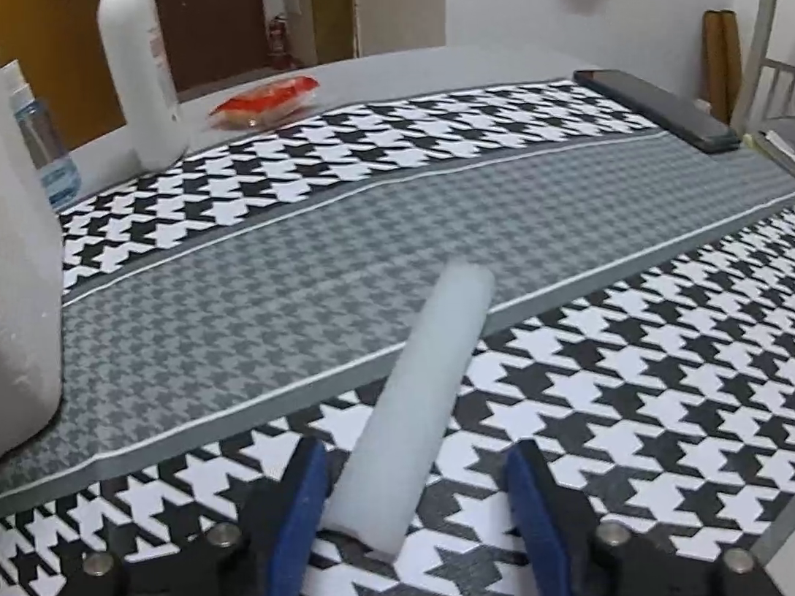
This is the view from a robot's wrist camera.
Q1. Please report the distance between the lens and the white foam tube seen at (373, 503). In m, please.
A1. 0.110 m

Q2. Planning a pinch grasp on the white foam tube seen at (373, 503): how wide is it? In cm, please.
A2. 2.2 cm

